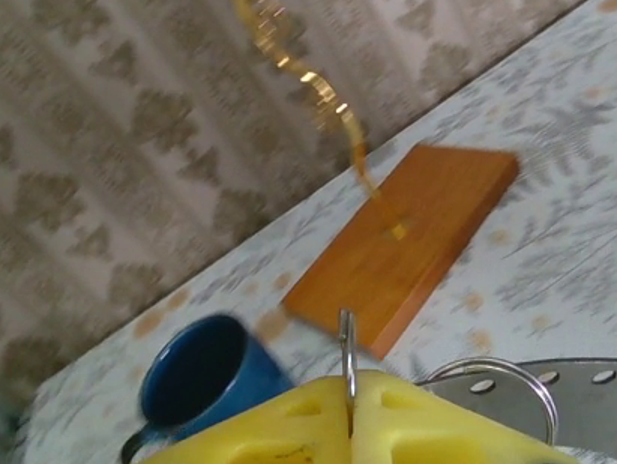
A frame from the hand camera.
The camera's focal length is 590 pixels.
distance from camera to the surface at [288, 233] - 62.3cm
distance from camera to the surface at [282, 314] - 53.3cm
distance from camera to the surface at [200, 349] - 43.8cm
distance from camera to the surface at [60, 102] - 56.0cm
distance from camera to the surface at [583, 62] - 55.4cm
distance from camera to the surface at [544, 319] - 38.0cm
